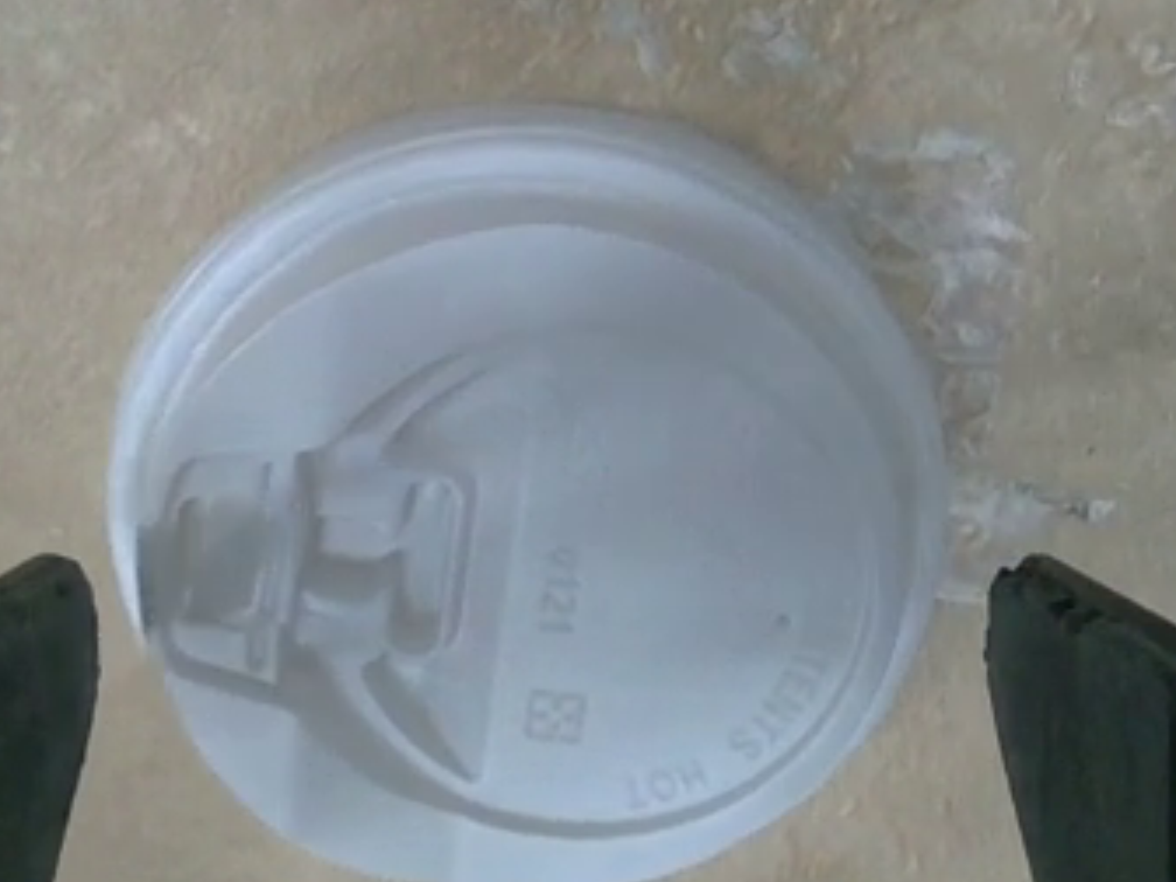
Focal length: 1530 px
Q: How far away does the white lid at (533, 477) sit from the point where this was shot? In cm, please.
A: 14.6 centimetres
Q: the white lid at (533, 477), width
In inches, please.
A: 3.2 inches
